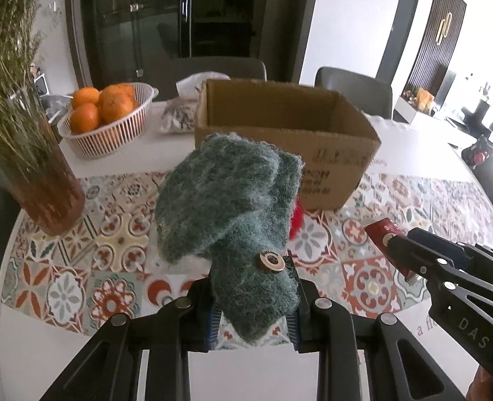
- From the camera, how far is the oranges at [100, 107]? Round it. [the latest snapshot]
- Looking through the camera, the oranges at [100, 107] is about 0.35 meters away.
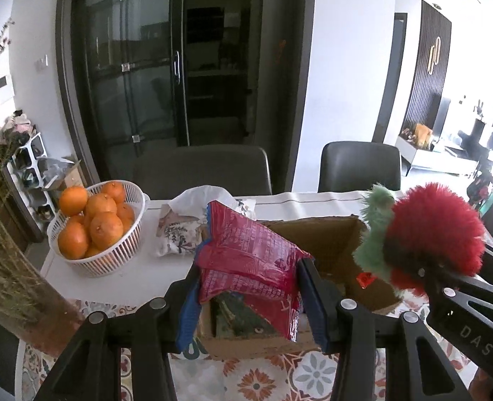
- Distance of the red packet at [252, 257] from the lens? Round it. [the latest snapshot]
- The red packet at [252, 257] is at a depth of 0.10 meters.
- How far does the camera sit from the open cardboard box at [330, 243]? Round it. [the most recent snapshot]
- The open cardboard box at [330, 243] is at a depth of 0.32 meters.
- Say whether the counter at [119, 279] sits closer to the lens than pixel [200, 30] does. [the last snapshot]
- yes
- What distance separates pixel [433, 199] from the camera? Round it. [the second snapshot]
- From the lens, pixel [433, 199] is about 0.09 meters away.
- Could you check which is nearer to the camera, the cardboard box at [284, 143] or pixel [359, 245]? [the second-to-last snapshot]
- Of pixel [359, 245] and the cardboard box at [284, 143], the one nearer the lens is the cardboard box at [284, 143].
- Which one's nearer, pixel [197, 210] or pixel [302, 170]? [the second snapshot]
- Pixel [197, 210] and pixel [302, 170] differ in depth, and the closer of them is pixel [197, 210].
